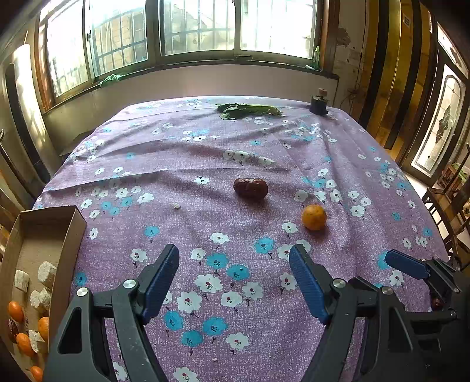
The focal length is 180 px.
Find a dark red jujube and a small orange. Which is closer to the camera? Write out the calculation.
Dark red jujube: pixel (251, 188), depth: about 23.9 cm
Small orange: pixel (314, 217), depth: about 20.7 cm
Compare the depths: 20.7 < 23.9
Closer to the camera: small orange
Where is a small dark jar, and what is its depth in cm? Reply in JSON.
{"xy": [318, 104], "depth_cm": 50.1}
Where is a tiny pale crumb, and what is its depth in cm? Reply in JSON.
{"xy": [176, 206], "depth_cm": 24.1}
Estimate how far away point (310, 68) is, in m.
0.971
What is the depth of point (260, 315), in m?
0.151
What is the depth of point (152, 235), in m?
0.212
